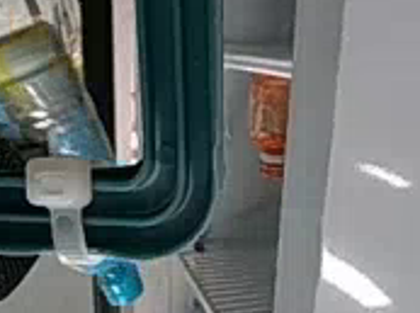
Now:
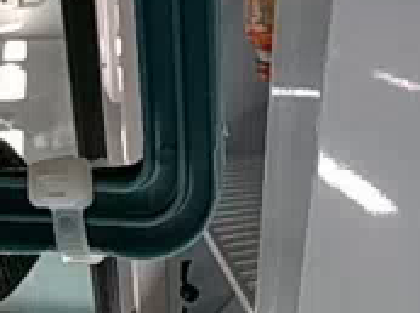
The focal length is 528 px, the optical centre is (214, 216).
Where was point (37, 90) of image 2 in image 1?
hidden
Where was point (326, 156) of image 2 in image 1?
[334, 251]
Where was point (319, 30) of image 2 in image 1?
[327, 153]
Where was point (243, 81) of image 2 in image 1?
[246, 175]
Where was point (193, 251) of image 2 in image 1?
out of view
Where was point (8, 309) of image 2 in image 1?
out of view
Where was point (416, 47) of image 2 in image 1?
[404, 166]
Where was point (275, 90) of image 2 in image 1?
[291, 197]
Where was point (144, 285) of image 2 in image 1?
out of view
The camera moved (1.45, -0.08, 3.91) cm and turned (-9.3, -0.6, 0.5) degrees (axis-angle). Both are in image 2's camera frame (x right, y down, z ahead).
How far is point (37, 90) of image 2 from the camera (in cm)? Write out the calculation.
In image 1: hidden, so can't triangulate
Depth by eye ≈ 70.3 cm
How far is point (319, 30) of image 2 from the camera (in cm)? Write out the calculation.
In image 1: (327, 153)
Lens distortion: small
Without the rotation = (327, 153) rotated by (9.3, 0.6, -0.5) degrees = (336, 62)
Disparity in y = 62 - 30 = 32 px
Pixels from centre = 62 - 216 = -154 px
Depth = (focal length · move down - pixels from centre · move ahead) / disparity = (528 · (-0.08) - (-154) · 3.91) / 32 = (-42.24 - (-602.14)) / 32 = 559.9 / 32 = 17.5 cm
